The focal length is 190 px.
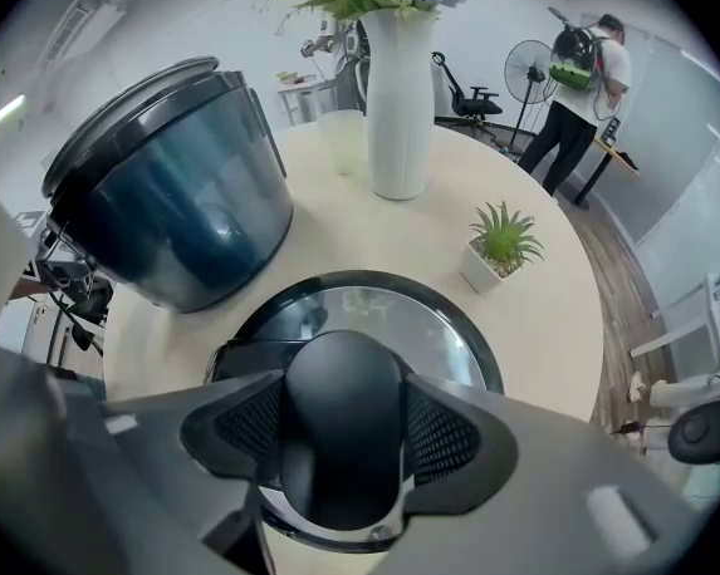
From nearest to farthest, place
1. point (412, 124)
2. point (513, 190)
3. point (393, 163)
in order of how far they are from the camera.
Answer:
1. point (412, 124)
2. point (393, 163)
3. point (513, 190)

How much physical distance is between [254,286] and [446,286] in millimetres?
231

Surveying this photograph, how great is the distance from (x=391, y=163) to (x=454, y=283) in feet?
0.57

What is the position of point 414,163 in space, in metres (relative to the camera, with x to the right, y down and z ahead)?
(0.075, -0.167, 0.227)

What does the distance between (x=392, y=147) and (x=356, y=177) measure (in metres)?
0.12

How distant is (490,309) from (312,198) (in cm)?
30.1

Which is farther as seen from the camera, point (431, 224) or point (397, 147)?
point (431, 224)

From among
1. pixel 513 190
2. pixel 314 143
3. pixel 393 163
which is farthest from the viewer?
pixel 314 143

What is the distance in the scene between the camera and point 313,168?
0.35 m

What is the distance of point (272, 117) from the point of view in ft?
6.31

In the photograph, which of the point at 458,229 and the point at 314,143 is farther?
the point at 314,143

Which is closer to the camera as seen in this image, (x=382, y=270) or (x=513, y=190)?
(x=382, y=270)

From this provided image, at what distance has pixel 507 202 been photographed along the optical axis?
0.27 meters

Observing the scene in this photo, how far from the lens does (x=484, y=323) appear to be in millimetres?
180

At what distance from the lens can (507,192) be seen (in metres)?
0.28

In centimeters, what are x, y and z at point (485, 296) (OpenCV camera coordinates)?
(14.0, 1.1, 19.1)

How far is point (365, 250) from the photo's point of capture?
23.2cm

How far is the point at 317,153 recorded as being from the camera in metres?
0.39

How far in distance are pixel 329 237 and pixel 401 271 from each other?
0.10 meters

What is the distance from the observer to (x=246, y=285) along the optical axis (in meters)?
0.22

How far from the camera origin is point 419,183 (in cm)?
25.7

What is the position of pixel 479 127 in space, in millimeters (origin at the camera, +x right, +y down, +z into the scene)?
(1708, -2211, 1931)

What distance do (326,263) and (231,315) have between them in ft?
0.44
